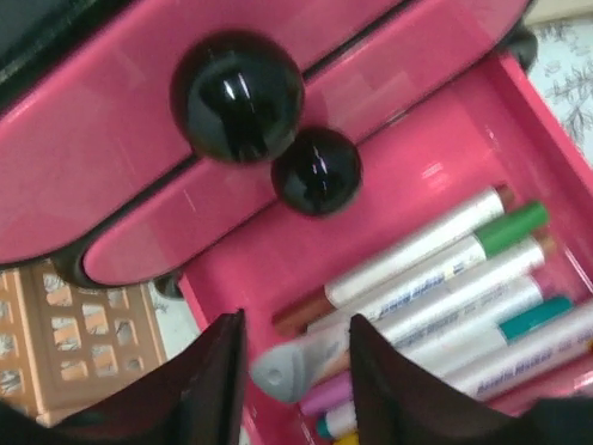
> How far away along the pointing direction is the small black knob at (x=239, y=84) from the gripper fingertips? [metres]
0.014
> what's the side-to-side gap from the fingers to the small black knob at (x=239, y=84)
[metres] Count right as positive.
-0.011
